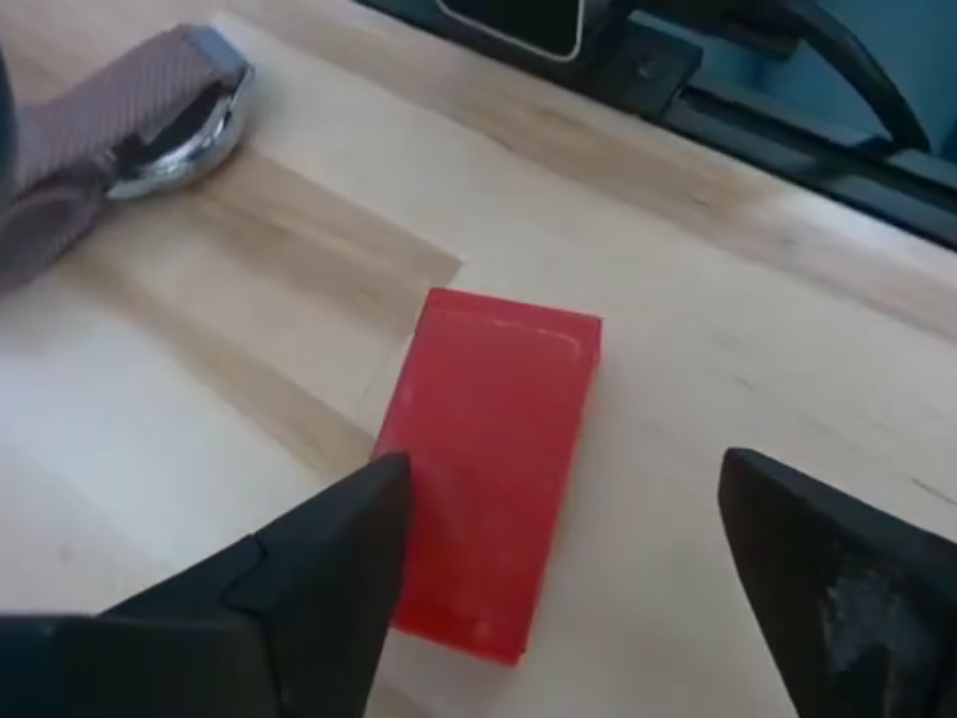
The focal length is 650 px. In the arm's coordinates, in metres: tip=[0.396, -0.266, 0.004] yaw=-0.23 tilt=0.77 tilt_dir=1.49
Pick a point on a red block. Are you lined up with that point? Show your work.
Red block: pixel (493, 469)
Where the gripper would land if lowered straight down: (574, 477)
Offset right in the picture: about -0.014 m
Offset up in the picture: about 0.001 m
Picture right, in the arm's axes = (cos(yaw), sin(yaw)) = (cos(-0.23), sin(-0.23)) = (0.974, -0.228)
Picture up, in the arm's axes = (-sin(yaw), cos(yaw)) = (0.228, 0.974)
Move = offset right * picture right + offset up * picture up = -0.014 * (0.974, -0.228) + 0.001 * (0.228, 0.974) = (-0.013, 0.004) m
Goal = tip + move = (0.396, -0.266) + (-0.013, 0.004) = (0.383, -0.262) m
Length of the move = sqrt((-0.013)^2 + 0.004^2) = 0.014 m
Lined up (within 0.02 m)? 0.014 < 0.02, so yes
